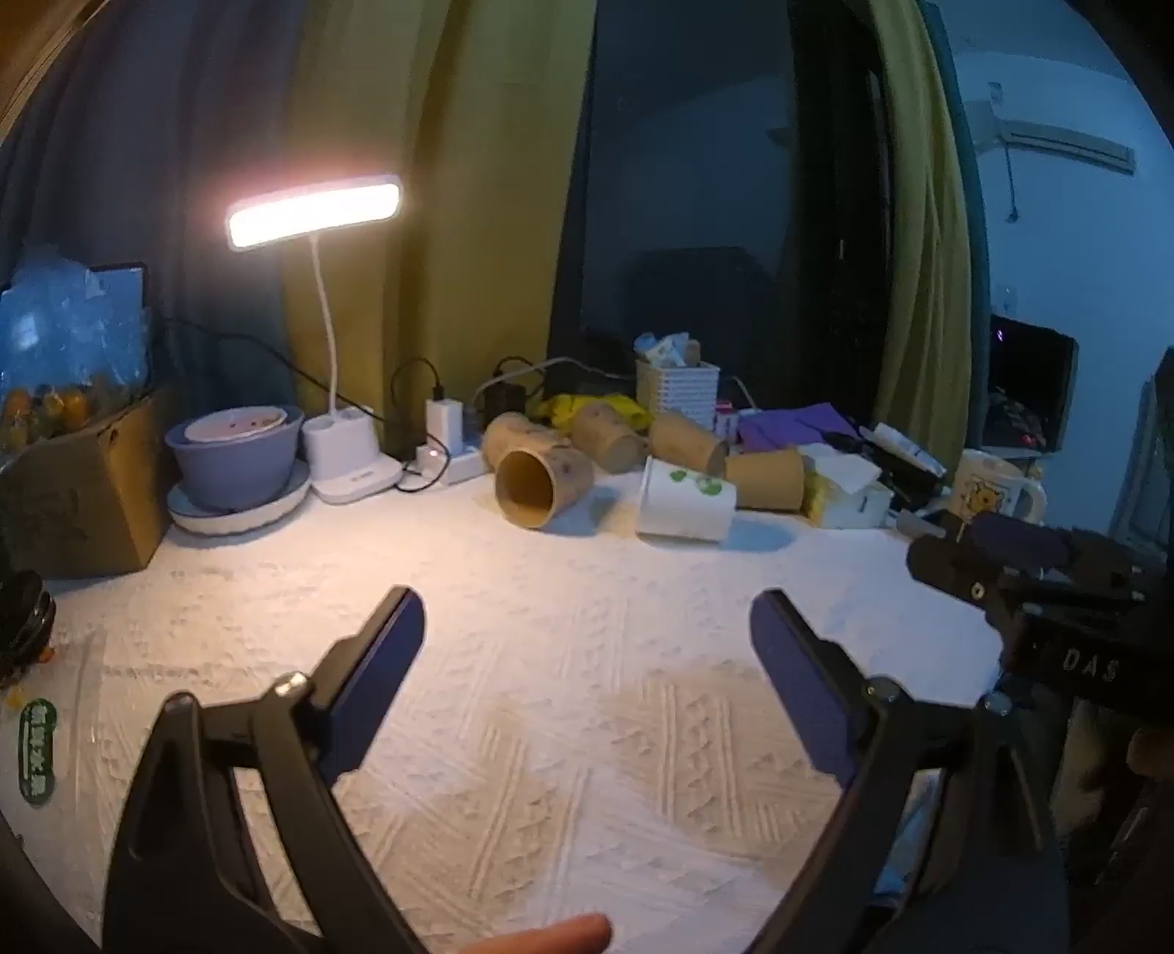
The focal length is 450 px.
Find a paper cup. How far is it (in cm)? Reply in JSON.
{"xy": [682, 501], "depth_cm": 36.8}
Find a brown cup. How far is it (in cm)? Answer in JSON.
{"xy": [556, 481], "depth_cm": 39.0}
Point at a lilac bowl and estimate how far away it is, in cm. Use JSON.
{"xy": [234, 475], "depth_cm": 32.6}
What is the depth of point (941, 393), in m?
0.88
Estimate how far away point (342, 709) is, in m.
0.07
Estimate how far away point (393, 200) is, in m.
0.31
